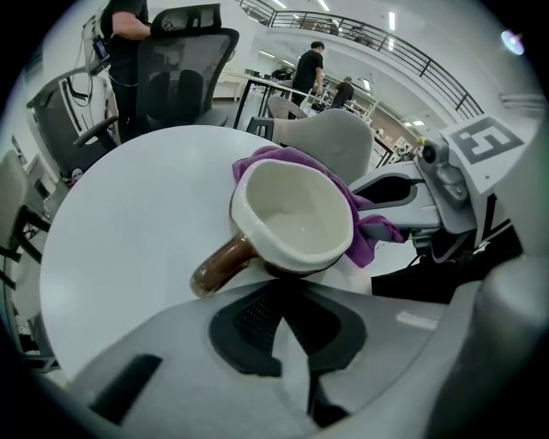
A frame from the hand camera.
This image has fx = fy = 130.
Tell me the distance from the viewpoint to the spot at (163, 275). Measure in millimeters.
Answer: 107
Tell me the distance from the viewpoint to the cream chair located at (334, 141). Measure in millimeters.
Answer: 538
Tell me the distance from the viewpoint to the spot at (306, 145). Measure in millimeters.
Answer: 618
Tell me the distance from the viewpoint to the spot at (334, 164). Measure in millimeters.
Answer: 576
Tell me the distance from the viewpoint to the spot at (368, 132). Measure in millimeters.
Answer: 432
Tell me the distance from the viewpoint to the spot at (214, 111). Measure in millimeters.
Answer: 386
